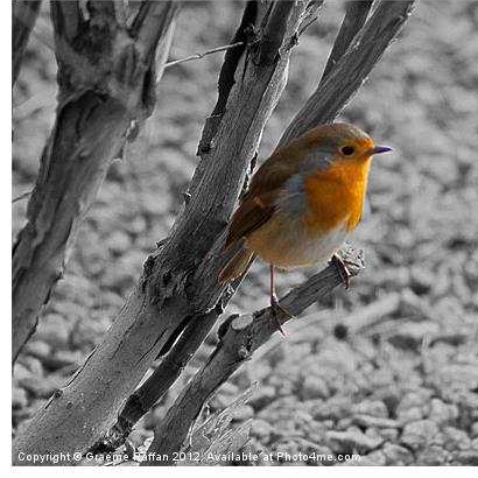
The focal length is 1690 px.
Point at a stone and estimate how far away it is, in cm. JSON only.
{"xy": [351, 442], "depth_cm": 113.5}
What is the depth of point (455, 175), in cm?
145.0
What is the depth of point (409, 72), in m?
1.46
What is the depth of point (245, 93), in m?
1.04
